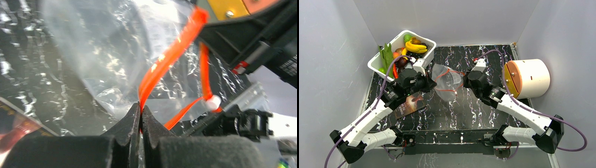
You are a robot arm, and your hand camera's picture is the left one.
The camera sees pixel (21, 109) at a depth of 32 centimeters.
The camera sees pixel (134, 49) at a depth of 46 centimeters.
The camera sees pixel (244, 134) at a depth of 46 centimeters.
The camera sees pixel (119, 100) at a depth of 41 centimeters.
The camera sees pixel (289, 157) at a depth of 68 centimeters.
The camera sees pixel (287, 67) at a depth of 19 centimeters.
